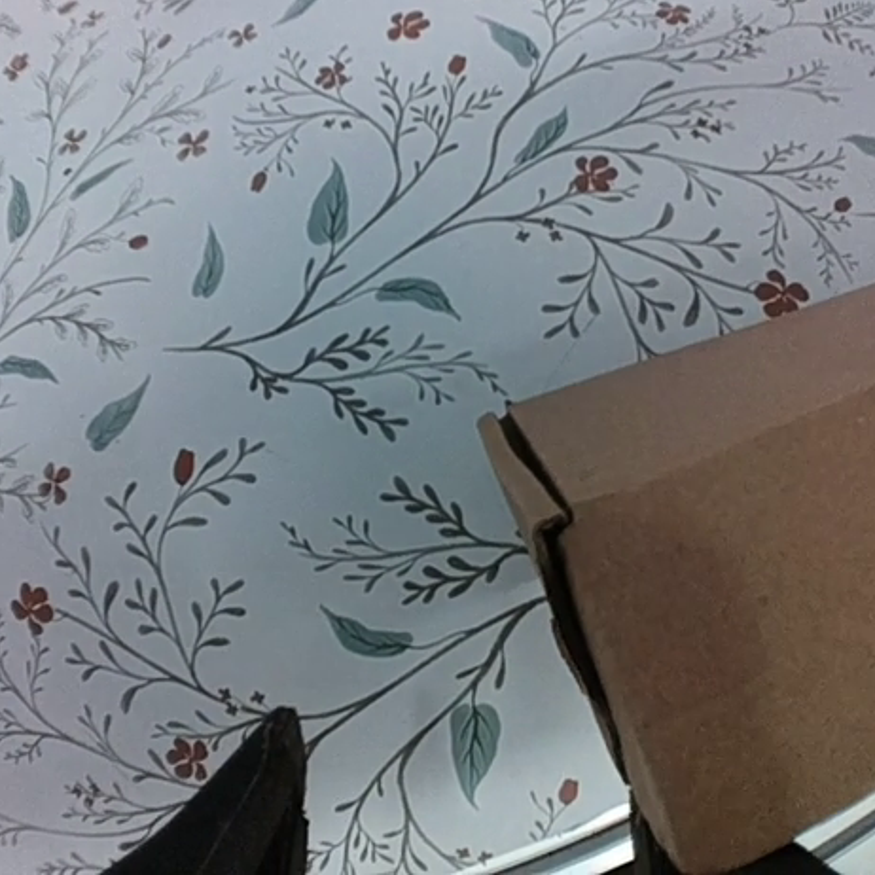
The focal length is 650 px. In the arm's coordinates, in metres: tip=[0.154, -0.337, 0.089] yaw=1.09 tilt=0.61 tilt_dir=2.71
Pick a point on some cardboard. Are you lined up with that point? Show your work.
Cardboard: pixel (800, 525)
Where the gripper would land if it went straight down: (479, 647)
Gap right in the picture: about 0.043 m
Gap up in the picture: about 0.035 m
Picture right, in the arm's axes = (cos(yaw), sin(yaw)) = (cos(1.09), sin(1.09)) = (0.462, 0.887)
Picture up, in the arm's axes = (-sin(yaw), cos(yaw)) = (-0.887, 0.462)
Move = gap right * picture right + gap up * picture up = 0.043 * (0.462, 0.887) + 0.035 * (-0.887, 0.462) = (-0.011, 0.054) m
Target = tip + move = (0.154, -0.337) + (-0.011, 0.054) = (0.143, -0.283) m
Length of the move = sqrt((-0.011)^2 + 0.054^2) = 0.055 m
Lined up (within 0.02 m)? 0.055 >= 0.02, so no
